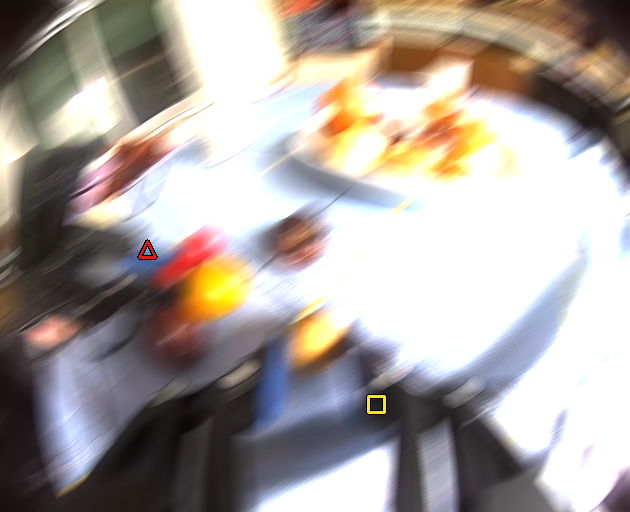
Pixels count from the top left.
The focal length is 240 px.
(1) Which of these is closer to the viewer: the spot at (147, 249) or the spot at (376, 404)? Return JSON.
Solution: {"answer": "spot at (376, 404)"}
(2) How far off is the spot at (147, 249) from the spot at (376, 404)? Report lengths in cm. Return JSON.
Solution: {"answer_cm": 19.1}
